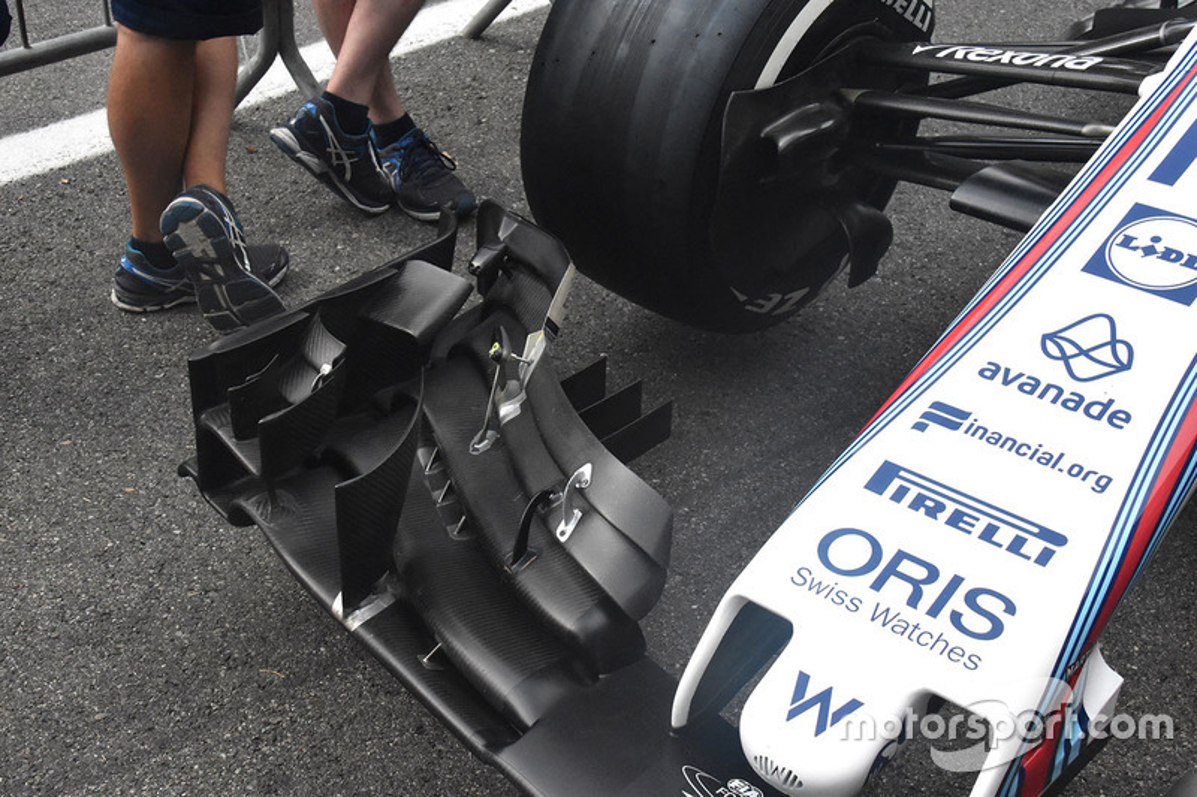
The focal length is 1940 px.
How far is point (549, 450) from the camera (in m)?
2.608
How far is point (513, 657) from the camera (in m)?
2.410
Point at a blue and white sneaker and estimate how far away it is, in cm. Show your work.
Pixel: (217, 259)
Edges: (181, 193), (253, 322)
Apparent size = sqrt((253 - 181)^2 + (322 - 193)^2) = 148 px
Actual size: about 23.8 cm
Depth = focal length * actual size / apparent size = 1940 * 23.8 / 148 = 312.0 cm
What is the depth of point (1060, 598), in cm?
221.4
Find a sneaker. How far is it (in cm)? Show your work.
Pixel: (175, 280)
Edges: (109, 293), (289, 260)
Apparent size = sqrt((289 - 109)^2 + (293 - 260)^2) = 183 px
Actual size: about 31.9 cm
Depth = focal length * actual size / apparent size = 1940 * 31.9 / 183 = 338.2 cm
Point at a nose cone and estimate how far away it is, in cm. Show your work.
Pixel: (816, 731)
Edges: (742, 711), (892, 754)
Apparent size = sqrt((892 - 742)^2 + (754 - 711)^2) = 156 px
Actual size: about 17.3 cm
Depth = focal length * actual size / apparent size = 1940 * 17.3 / 156 = 215.1 cm
